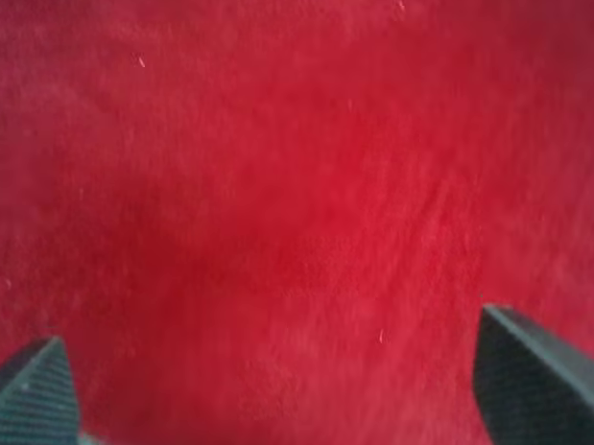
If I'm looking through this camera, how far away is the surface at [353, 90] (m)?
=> 0.394 m.
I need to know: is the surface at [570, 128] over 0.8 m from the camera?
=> No.
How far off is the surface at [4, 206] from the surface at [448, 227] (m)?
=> 0.276 m.
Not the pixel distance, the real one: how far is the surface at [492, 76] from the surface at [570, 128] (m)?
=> 0.061 m.
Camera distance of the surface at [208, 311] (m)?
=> 0.350 m.
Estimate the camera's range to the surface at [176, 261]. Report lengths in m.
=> 0.360 m.
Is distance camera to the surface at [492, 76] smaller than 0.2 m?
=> No.
